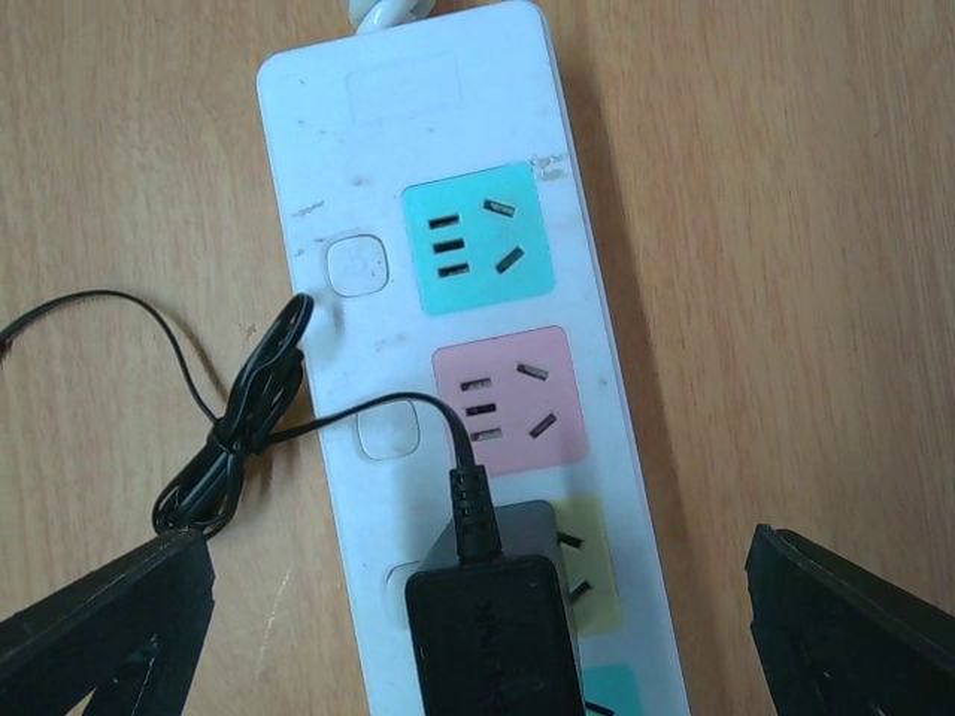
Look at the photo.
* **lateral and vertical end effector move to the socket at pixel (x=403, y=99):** Left: 2 centimetres, up: 7 centimetres.
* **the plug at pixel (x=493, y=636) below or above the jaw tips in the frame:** Below.
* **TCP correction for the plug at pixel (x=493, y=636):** Right: 0 centimetres, down: 1 centimetre.
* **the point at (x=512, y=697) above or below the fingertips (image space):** Below.
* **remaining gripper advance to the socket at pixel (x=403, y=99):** 9 centimetres.
